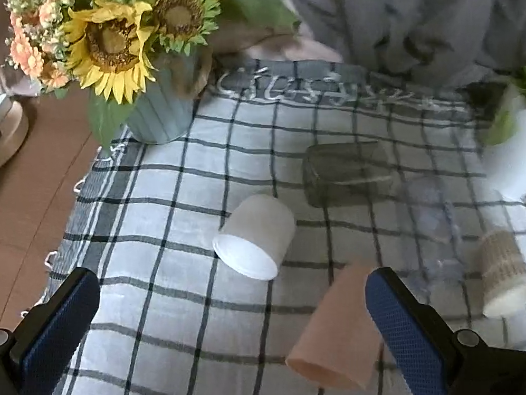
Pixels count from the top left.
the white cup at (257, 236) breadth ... 64 millimetres
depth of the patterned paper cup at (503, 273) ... 247 millimetres
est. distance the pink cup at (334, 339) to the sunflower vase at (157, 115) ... 322 millimetres
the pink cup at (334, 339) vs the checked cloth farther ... the checked cloth
